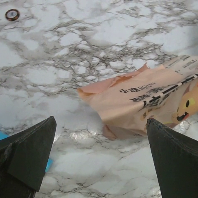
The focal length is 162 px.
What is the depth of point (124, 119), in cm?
19.1
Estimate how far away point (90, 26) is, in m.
0.444
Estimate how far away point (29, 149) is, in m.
0.101
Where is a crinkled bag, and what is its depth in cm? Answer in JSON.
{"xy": [160, 99], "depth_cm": 19.9}
